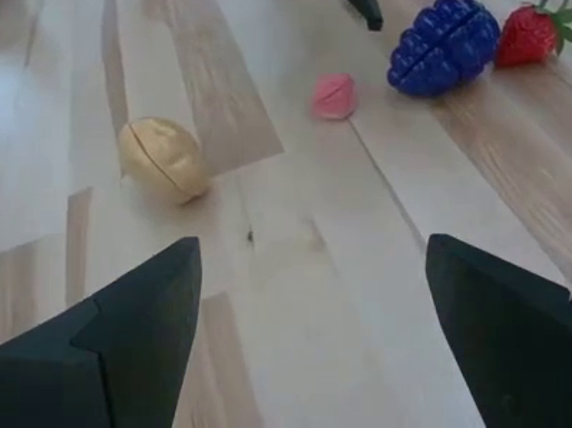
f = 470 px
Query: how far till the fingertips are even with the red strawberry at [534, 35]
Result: 0.181 m
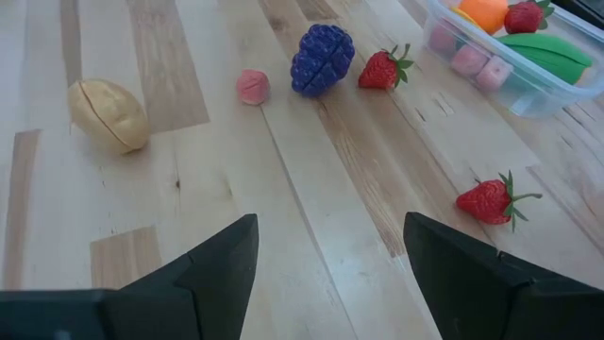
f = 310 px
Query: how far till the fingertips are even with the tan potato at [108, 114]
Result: 0.100 m
